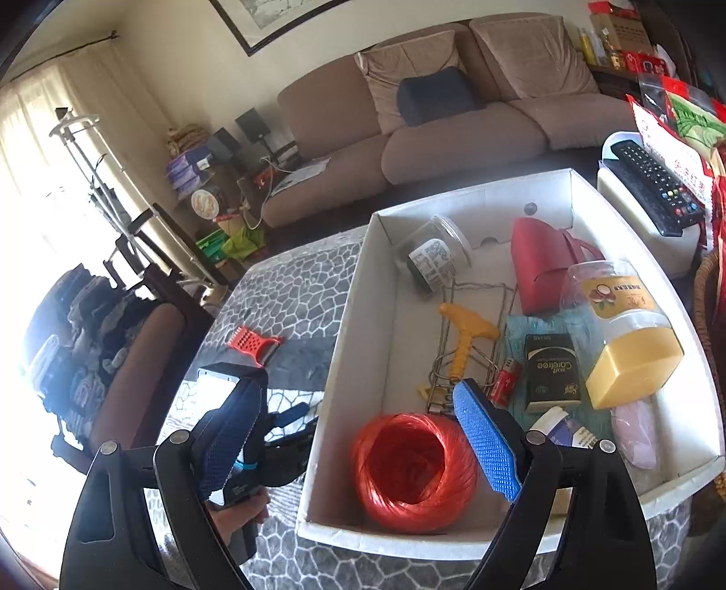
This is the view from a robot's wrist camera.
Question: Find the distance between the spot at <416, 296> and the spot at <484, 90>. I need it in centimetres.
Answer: Best guess: 126.8 cm.

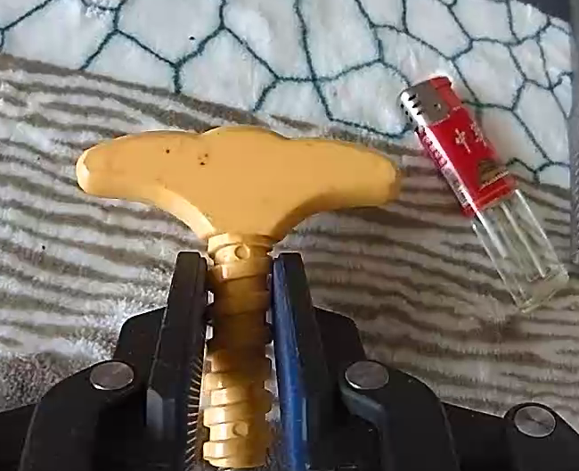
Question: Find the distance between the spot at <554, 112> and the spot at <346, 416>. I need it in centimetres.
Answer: Best guess: 16.0 cm.

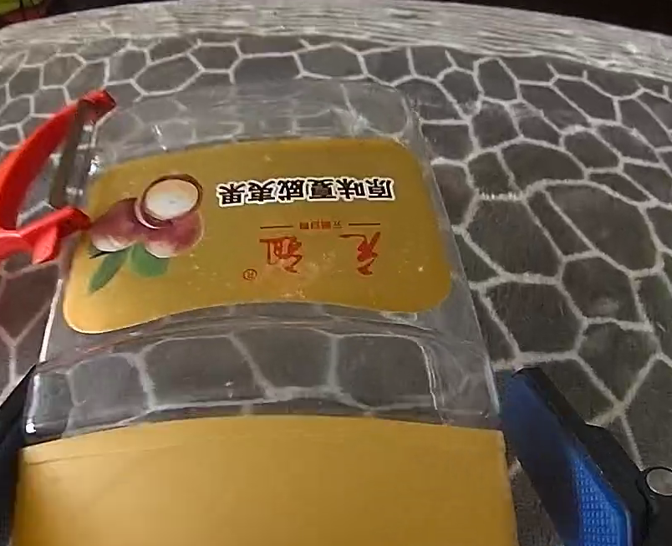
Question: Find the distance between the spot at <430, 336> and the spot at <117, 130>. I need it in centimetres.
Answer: Best guess: 9.3 cm.

